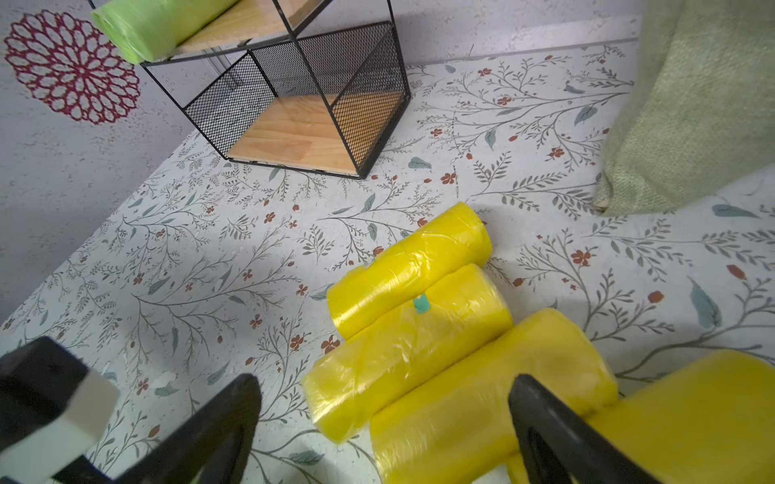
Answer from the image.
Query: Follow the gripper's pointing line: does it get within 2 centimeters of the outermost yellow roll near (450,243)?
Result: No.
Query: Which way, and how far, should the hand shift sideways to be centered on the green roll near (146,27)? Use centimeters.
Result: 24.8 centimeters left.
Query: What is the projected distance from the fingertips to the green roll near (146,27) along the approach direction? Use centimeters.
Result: Around 27.4 centimeters.
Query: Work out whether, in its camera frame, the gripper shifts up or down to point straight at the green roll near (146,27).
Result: Up.
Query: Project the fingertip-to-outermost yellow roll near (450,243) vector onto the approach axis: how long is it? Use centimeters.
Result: Around 12.2 centimeters.
